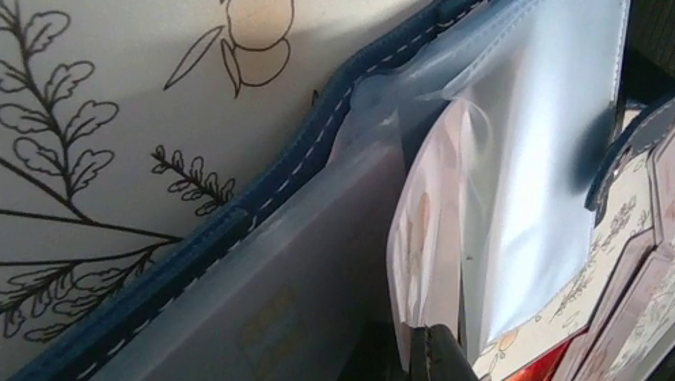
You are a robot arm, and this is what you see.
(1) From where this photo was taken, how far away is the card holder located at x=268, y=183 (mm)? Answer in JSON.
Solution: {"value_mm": 83}
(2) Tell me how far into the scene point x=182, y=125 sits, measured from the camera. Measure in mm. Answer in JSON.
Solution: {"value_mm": 71}
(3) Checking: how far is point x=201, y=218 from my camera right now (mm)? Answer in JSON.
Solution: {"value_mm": 81}
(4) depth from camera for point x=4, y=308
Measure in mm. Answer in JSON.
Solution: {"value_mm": 69}
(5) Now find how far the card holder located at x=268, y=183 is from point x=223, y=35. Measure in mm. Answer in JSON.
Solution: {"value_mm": 22}
